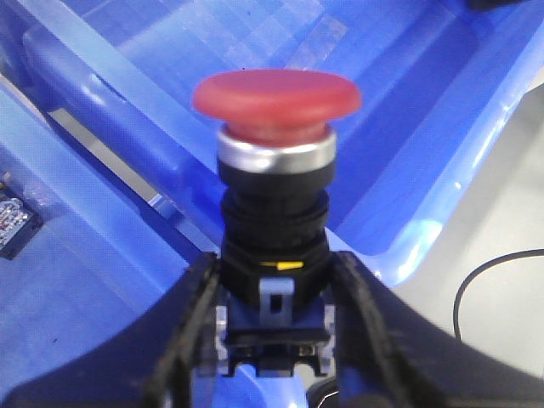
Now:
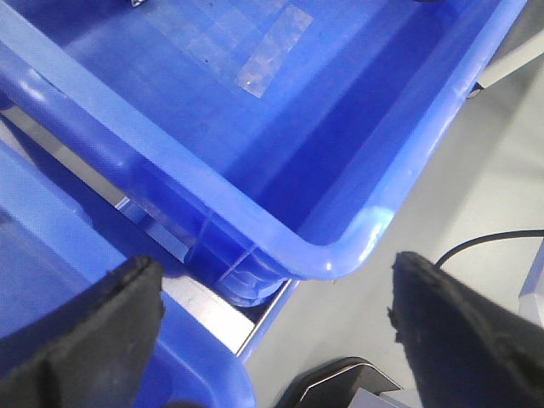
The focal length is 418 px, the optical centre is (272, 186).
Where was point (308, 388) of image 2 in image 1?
[324, 397]
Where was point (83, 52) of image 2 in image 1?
[128, 57]
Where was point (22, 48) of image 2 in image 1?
[87, 54]
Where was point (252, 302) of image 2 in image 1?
hidden
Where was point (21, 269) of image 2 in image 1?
[63, 265]
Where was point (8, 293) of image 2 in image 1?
[51, 289]
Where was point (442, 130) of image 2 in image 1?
[489, 144]
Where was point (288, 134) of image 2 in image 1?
hidden
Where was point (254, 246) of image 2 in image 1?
hidden
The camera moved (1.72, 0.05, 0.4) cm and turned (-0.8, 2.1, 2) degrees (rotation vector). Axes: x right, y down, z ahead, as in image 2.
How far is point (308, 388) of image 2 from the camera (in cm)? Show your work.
In image 1: (324, 397)
Lens distortion: small
With the camera's turn undone = (324, 397) rotated by (0.8, -2.1, -2) degrees = (315, 387)
Disparity in x = 315 − 308 = 7 px, too small to triangulate
Depth by eye ≈ 104.8 cm
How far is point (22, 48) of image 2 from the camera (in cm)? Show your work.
In image 1: (87, 54)
Lens distortion: small
With the camera's turn undone = (87, 54) rotated by (0.8, -2.1, -2) degrees = (63, 52)
Disparity in x = 63 − 22 = 41 px
Pixels from centre = 63 − 272 = -209 px
Depth = (focal length × move right − pixels from centre × move ahead) ÷ disparity = (418 × 1.72 − (-209) × 0.4) ÷ 41 = (718.96 − (-83.6)) ÷ 41 = 802.56 ÷ 41 = 19.6 cm
